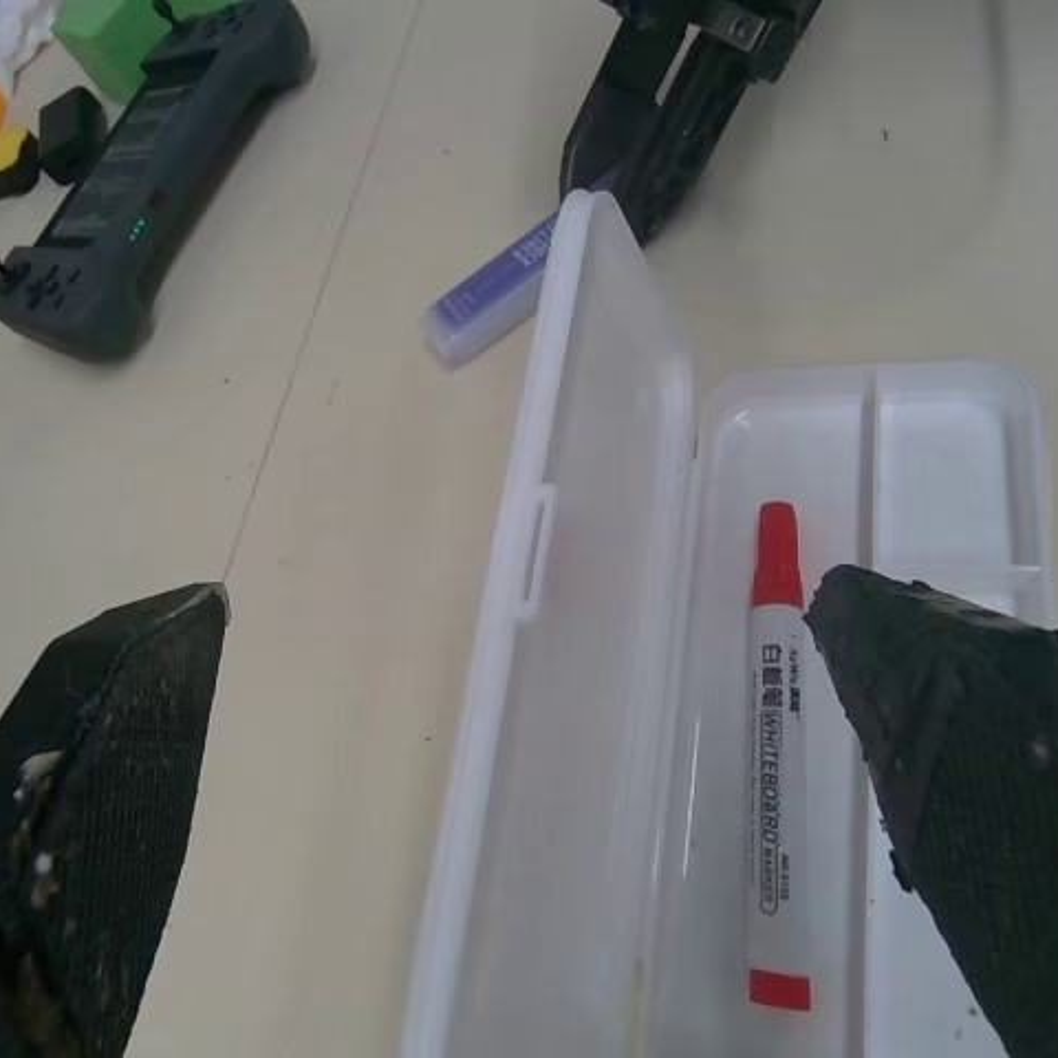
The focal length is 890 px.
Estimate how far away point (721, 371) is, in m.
0.285
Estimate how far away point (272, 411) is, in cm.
36.8
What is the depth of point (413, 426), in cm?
33.1
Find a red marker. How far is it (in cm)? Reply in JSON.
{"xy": [779, 924], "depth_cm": 21.2}
